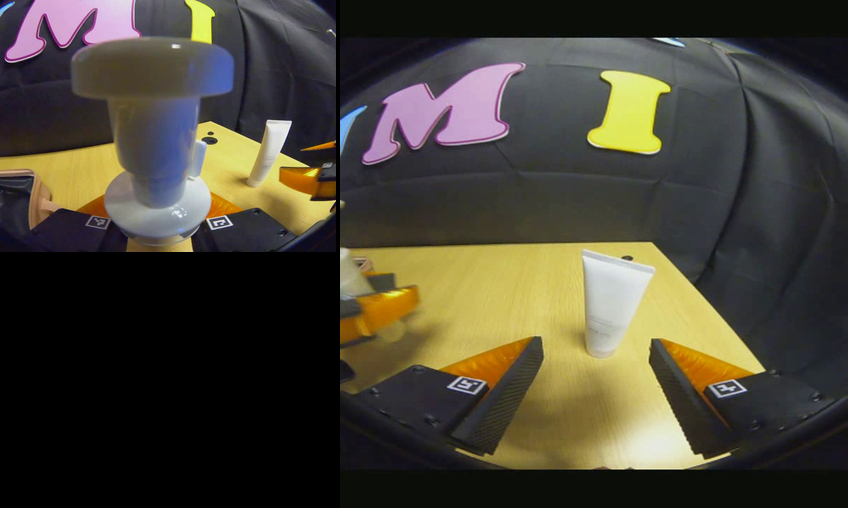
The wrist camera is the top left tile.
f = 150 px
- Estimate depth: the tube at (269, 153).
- The tube at (269, 153) sits about 21.0 centimeters away.
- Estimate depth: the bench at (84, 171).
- The bench at (84, 171) sits about 28.7 centimeters away.
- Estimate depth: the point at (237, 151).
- The point at (237, 151) sits about 41.2 centimeters away.
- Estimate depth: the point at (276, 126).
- The point at (276, 126) sits about 19.6 centimeters away.
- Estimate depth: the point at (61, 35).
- The point at (61, 35) sits about 18.4 centimeters away.
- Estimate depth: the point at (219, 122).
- The point at (219, 122) sits about 65.4 centimeters away.
